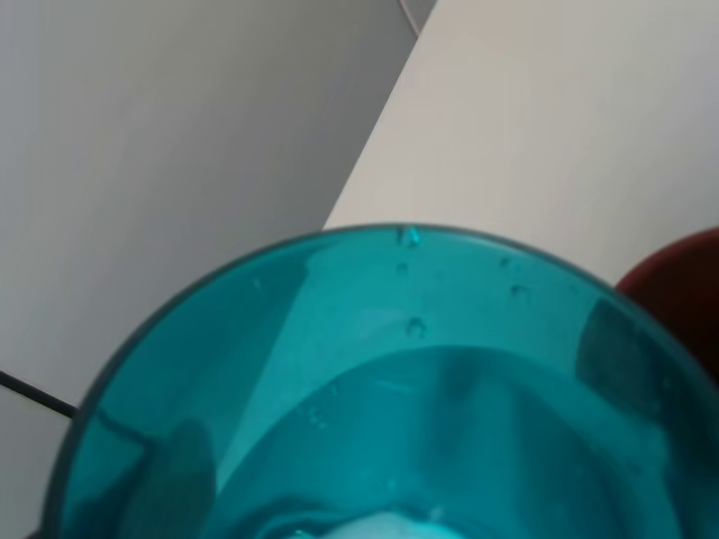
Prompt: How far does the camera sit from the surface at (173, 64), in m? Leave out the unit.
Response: 0.35

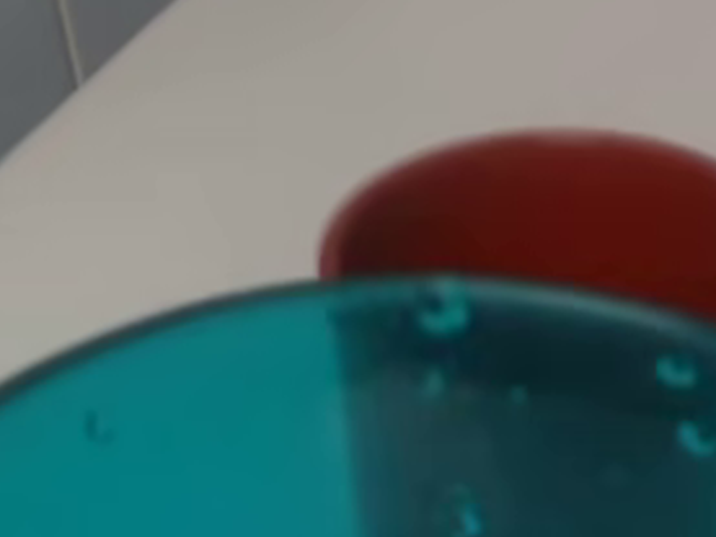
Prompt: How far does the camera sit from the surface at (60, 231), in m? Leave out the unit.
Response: 0.43

